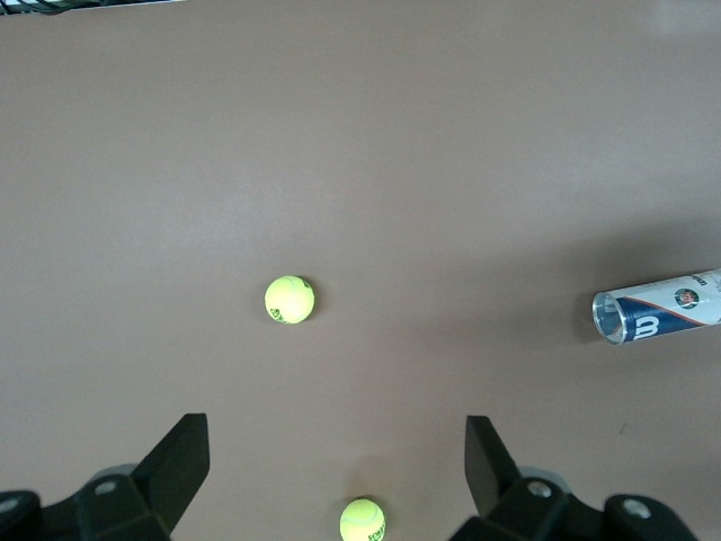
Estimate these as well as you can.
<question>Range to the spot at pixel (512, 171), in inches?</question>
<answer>About 25.0in.</answer>
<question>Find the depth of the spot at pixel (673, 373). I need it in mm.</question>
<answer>Approximately 661mm.</answer>
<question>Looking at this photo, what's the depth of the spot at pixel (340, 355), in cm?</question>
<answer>The depth is 65.8cm.</answer>
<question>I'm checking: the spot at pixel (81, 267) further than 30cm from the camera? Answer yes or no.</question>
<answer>yes</answer>
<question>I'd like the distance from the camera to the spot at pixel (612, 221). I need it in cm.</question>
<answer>Roughly 64.1cm from the viewpoint.</answer>
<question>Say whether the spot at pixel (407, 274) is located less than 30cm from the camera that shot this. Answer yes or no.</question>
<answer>no</answer>
